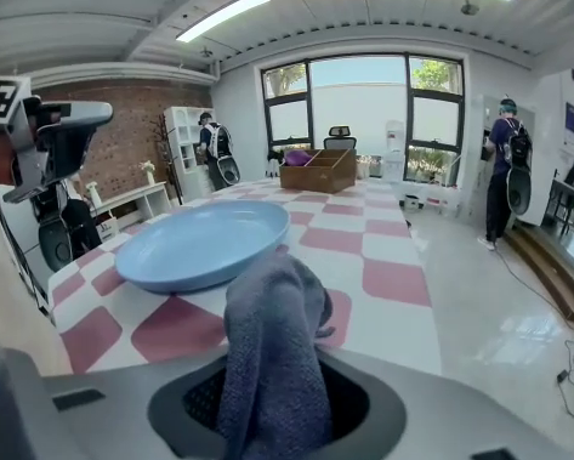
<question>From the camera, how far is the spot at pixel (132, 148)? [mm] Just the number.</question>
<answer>2267</answer>
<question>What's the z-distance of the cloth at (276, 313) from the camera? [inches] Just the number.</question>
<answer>2.9</answer>
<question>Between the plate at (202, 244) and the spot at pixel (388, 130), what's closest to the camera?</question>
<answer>plate at (202, 244)</answer>
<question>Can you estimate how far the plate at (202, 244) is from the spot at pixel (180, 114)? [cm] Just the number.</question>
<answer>348.9</answer>
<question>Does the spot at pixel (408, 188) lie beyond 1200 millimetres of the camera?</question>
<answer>Yes.</answer>
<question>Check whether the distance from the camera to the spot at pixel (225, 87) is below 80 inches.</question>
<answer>No.</answer>
